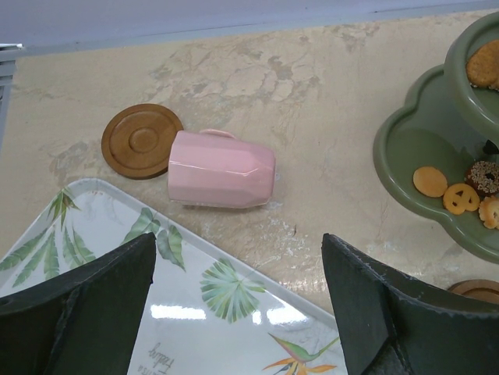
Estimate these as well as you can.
Prompt: Would the round brown wooden saucer at [139, 134] get closer to the centre if the camera's view shifted right?
1. no
2. yes
Response: 1. no

Prompt: If the photo were rotated a quarter turn counterclockwise, would the round brown wooden saucer at [139, 134] end up nearer the bottom or top?
1. top
2. bottom
Response: 2. bottom

